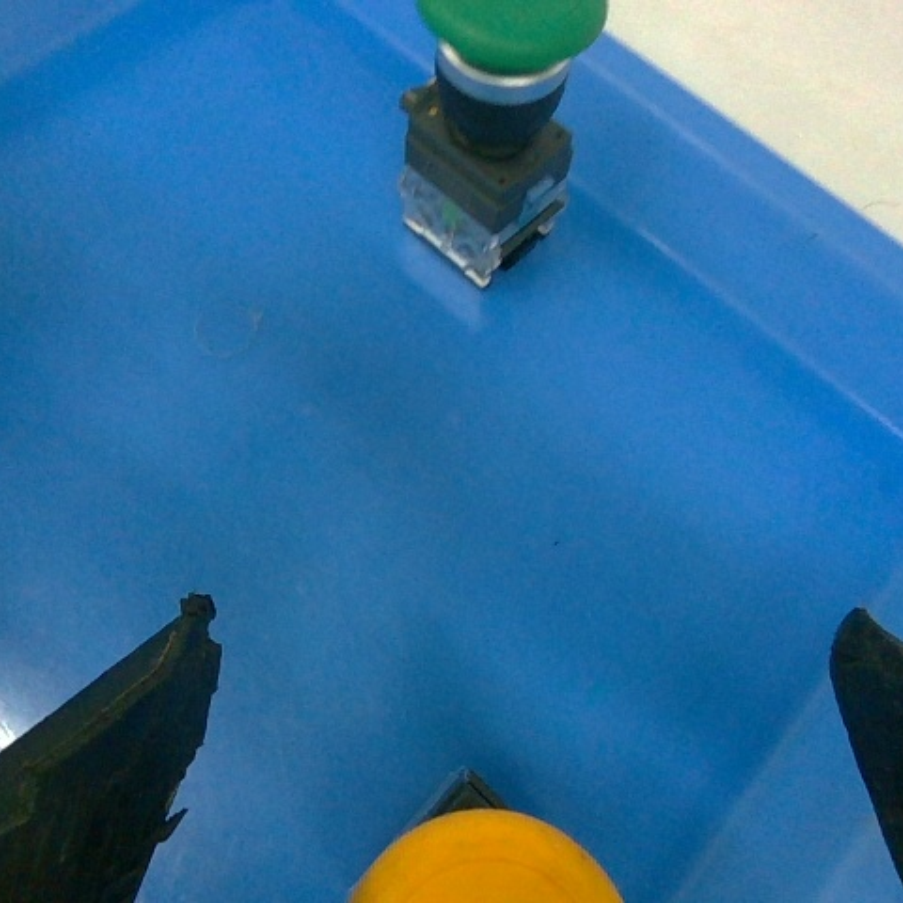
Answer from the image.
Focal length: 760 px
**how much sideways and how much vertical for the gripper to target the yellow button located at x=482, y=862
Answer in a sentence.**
You'd go 0.006 metres to the left and 0.016 metres down.

